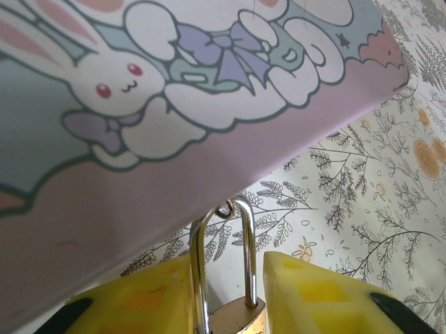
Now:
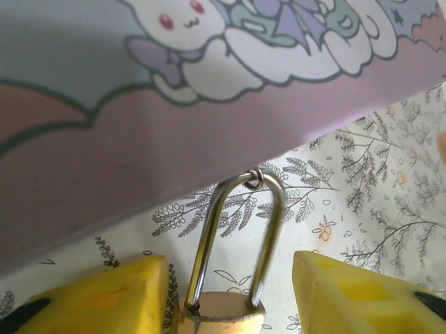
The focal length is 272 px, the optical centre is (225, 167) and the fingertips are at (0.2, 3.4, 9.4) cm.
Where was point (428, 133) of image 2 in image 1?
[405, 142]
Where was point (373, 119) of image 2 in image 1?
[348, 133]
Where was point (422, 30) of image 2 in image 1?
[369, 49]
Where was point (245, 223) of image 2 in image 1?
[220, 253]
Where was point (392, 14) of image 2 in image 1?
[337, 38]
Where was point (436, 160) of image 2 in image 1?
[415, 168]
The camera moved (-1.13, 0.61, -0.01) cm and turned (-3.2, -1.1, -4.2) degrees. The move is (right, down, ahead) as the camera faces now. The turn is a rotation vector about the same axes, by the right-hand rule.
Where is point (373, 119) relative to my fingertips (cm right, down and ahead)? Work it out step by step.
In image 1: (348, 133)
Lens distortion: small
Corrected for the turn = (348, 133) rotated by (3.2, 1.1, 4.2) degrees = (358, 127)
Shift in x = 358 - 373 = -15 px
Pixels from centre = 358 - 225 = 133 px
Depth = (focal length × move right - pixels from centre × move ahead) / shift = (272 × (-1.13) - 133 × (-0.01)) / (-15) = (-307.36 - (-1.33)) / (-15) = -306.03 / (-15) = 20.4 cm
Right of the camera = (x - centre x) × depth / focal length = (373 - 225) × 20.4 / 272 = 11.1 cm
Down from the camera = (y - centre y) × depth / focal length = (119 - 167) × 20.4 / 272 = -3.6 cm
From the fingertips = (right, down, depth) - fingertips = (11.1, -3.6, 20.4) - (0.2, 3.4, 9.4) = (10.9, -7.0, 11.0) cm
Between the fingers? no
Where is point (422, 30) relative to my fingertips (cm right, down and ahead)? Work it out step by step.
In image 1: (369, 49)
Lens distortion: small
Corrected for the turn = (369, 49) rotated by (3.2, 1.1, 4.2) degrees = (389, 41)
Shift in x = 389 - 422 = -33 px
Pixels from centre = 389 - 225 = 164 px
Depth = (focal length × move right - pixels from centre × move ahead) / shift = (272 × (-1.13) - 164 × (-0.01)) / (-33) = (-307.36 - (-1.64)) / (-33) = -305.72 / (-33) = 9.3 cm
Right of the camera = (x - centre x) × depth / focal length = (422 - 225) × 9.3 / 272 = 6.7 cm
Down from the camera = (y - centre y) × depth / focal length = (30 - 167) × 9.3 / 272 = -4.7 cm
From the fingertips = (right, down, depth) - fingertips = (6.7, -4.7, 9.3) - (0.2, 3.4, 9.4) = (6.5, -8.1, -0.1) cm
Between the fingers? no
